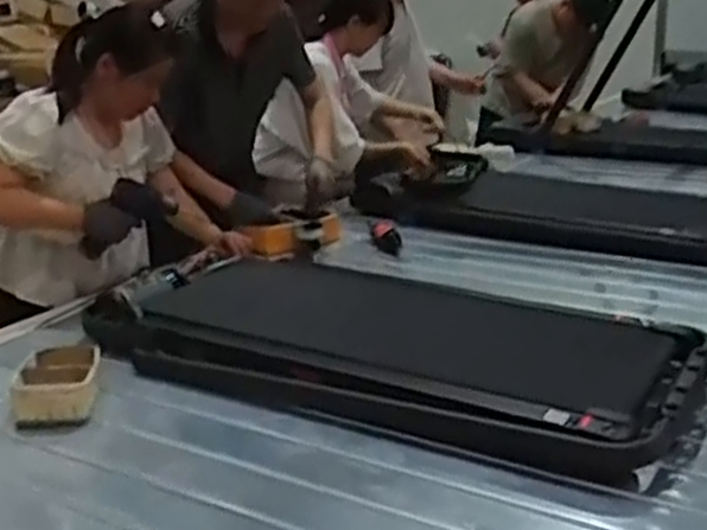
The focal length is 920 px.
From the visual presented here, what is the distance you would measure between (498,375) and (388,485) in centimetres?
53.9

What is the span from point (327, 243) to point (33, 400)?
4.509 feet

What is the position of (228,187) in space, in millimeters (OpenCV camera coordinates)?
(-353, -217, 2581)

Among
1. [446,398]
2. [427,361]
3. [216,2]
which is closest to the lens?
[446,398]

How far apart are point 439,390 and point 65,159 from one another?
1.038 metres

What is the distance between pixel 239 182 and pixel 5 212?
31.43 inches

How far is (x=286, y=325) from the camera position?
6.915 ft

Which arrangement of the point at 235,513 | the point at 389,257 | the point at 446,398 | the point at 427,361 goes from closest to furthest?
the point at 235,513
the point at 446,398
the point at 427,361
the point at 389,257

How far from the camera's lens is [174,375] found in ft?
5.683

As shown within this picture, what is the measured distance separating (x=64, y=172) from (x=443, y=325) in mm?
898

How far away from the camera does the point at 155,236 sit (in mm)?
2807

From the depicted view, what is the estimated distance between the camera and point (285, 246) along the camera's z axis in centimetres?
262.1

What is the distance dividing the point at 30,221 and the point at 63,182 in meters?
0.127

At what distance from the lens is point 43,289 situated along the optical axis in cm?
212.7

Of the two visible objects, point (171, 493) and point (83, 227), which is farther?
point (83, 227)

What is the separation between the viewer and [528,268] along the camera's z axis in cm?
278.7

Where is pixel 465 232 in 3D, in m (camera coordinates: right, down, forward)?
(0.353, -0.101, 2.900)

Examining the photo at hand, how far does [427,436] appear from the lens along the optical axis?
148.9 centimetres

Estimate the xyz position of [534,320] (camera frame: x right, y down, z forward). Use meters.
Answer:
(0.349, 0.108, 1.784)

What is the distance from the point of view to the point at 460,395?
147.8 cm

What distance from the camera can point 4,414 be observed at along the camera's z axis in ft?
5.255

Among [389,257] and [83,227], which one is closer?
[83,227]
